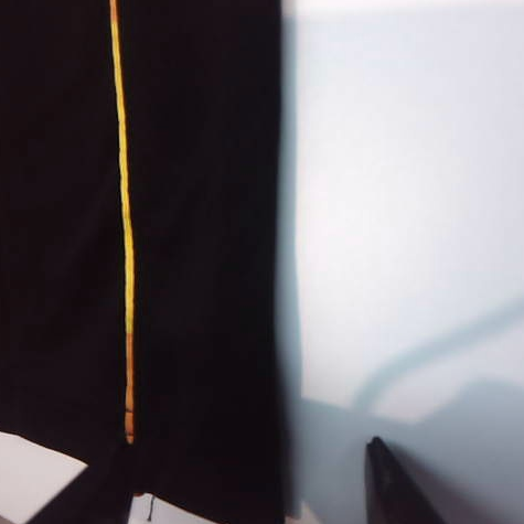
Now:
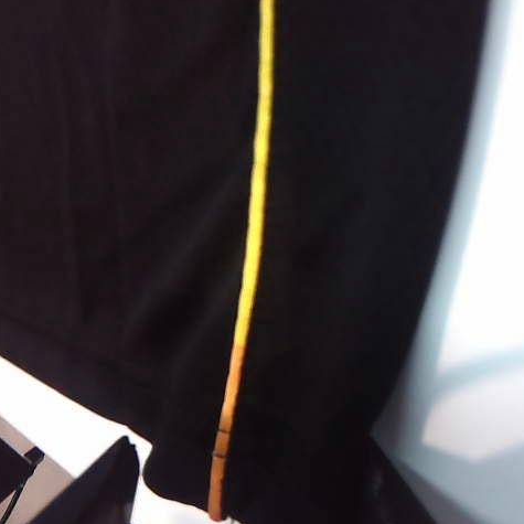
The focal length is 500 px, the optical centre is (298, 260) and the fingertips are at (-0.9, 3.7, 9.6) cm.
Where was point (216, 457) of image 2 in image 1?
[128, 435]
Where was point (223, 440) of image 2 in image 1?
[129, 419]
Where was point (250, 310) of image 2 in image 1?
[133, 300]
